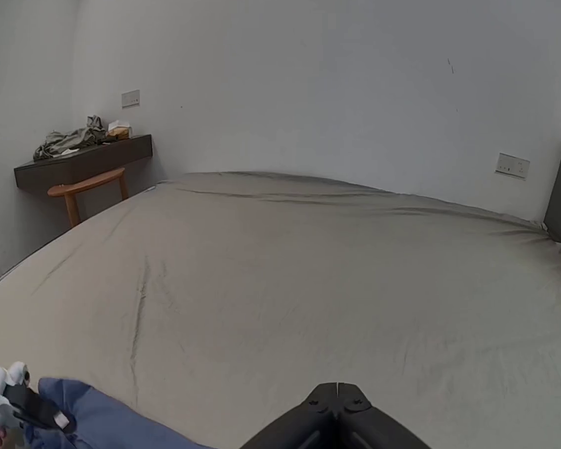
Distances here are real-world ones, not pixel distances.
Query: Estimate the distance that separates the spot at pixel (272,106) and the spot at pixel (122,448). Don't use digits.
Result: one hundred forty centimetres
Query: i need the depth for the spot at pixel (164,194)
Don't use digits.
Result: one hundred twenty-six centimetres
Query: Is the distance from the camera to the spot at pixel (137,83) greater than the distance to the spot at pixel (515,123)? Reply YES or NO.
Result: YES
Query: Out of the spot at pixel (558,154) and the spot at pixel (446,288), which is closer in?
Result: the spot at pixel (446,288)
